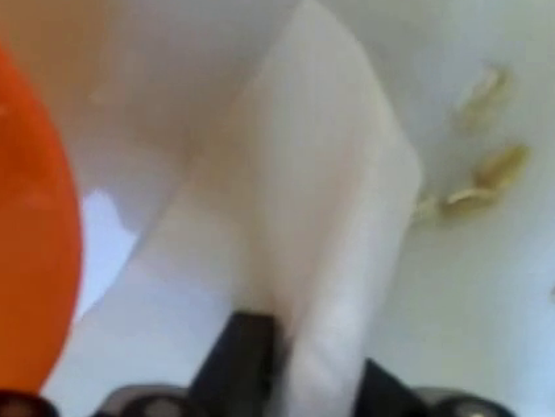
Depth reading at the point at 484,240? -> 17.3 centimetres
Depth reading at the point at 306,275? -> 15.1 centimetres
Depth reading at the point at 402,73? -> 15.4 centimetres
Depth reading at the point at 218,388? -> 13.5 centimetres
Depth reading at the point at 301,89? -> 15.0 centimetres
